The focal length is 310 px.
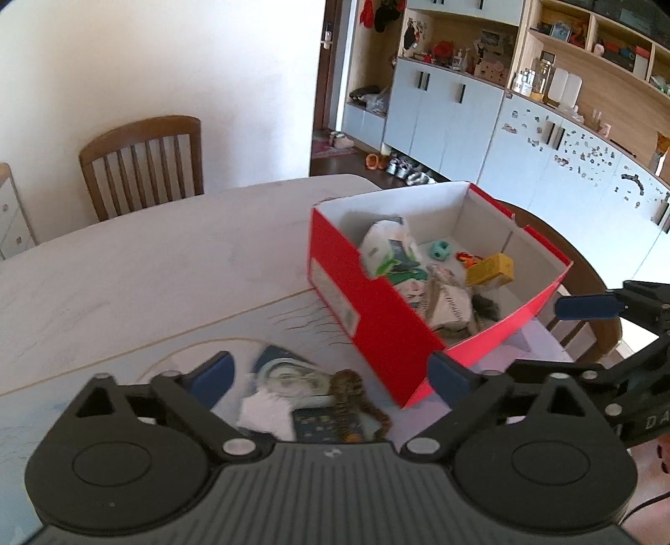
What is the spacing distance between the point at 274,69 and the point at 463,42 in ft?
5.936

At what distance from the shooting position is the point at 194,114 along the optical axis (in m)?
0.961

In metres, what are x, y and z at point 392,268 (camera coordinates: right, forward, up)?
(0.071, 0.356, 0.013)

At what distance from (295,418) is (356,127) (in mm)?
2954

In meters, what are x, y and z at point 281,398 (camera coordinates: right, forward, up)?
(-0.045, 0.265, -0.107)

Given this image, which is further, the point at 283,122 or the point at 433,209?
the point at 283,122

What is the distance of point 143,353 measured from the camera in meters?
0.293

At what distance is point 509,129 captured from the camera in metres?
1.546

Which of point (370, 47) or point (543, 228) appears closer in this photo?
point (543, 228)

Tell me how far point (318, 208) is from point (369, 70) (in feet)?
9.917

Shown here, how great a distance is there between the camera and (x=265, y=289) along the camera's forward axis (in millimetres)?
385

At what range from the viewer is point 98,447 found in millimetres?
47

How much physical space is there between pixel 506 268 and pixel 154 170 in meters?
1.111

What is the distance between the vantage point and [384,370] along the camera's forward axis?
0.967 ft

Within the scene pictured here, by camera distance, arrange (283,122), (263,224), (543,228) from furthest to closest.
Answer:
(283,122) > (543,228) > (263,224)

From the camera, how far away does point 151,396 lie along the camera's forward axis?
7.9 cm

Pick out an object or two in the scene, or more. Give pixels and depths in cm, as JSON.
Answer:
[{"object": "table", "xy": [147, 268], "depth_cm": 38.4}]

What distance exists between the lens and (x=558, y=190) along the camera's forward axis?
142.4 cm
